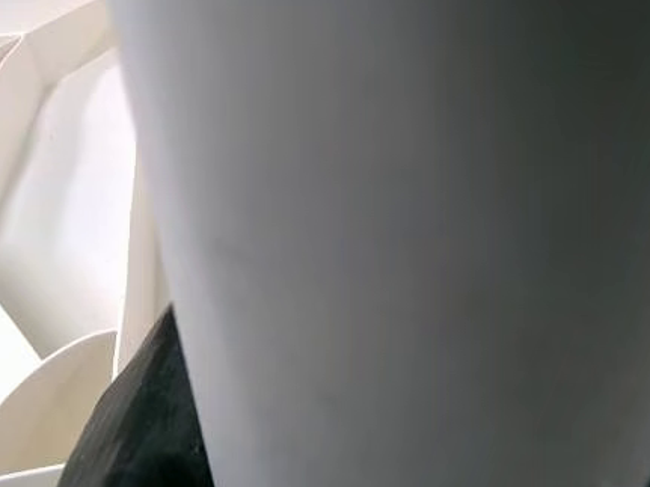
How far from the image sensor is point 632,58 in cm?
4.1

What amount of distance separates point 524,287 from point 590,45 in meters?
0.02

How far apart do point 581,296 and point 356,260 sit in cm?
1.9

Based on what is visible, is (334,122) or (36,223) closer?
(334,122)

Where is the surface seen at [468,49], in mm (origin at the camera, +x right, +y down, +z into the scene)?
(10, -13, 41)

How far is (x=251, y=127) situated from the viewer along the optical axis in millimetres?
47

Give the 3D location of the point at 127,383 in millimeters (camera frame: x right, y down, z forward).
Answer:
(-21, 15, 66)

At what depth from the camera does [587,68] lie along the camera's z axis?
41 millimetres

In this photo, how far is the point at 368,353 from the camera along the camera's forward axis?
5.3 centimetres

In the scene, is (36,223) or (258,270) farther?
(36,223)

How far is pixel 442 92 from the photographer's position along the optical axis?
43mm

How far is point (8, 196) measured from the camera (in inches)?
9.03

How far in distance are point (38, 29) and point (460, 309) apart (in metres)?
0.31

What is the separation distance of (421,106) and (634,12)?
0.01 m

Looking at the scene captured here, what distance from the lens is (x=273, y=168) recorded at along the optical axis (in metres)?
0.05

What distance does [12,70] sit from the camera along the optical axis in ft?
0.90

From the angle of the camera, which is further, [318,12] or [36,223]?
[36,223]

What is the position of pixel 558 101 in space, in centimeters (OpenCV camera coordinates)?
(1.6, -1.0, 4.2)

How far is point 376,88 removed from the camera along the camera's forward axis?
0.142 feet
